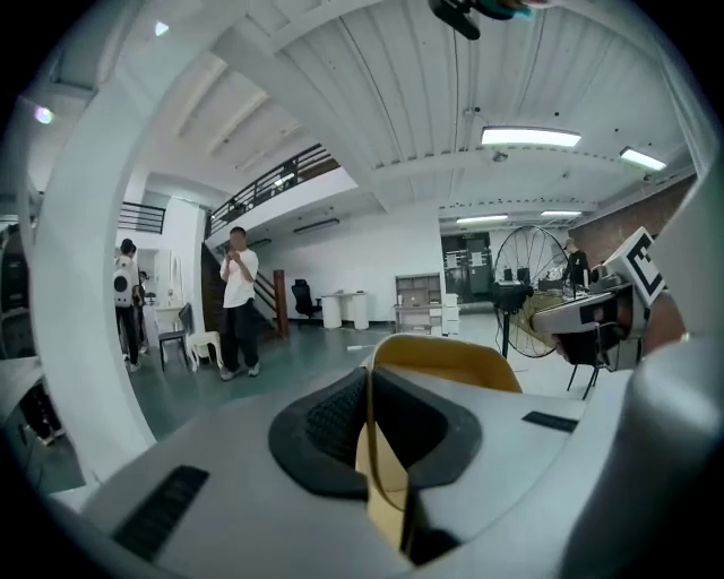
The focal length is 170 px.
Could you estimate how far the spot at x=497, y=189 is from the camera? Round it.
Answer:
I'd estimate 269 cm.
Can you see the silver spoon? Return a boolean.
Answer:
False
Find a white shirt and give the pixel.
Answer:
x=239, y=300
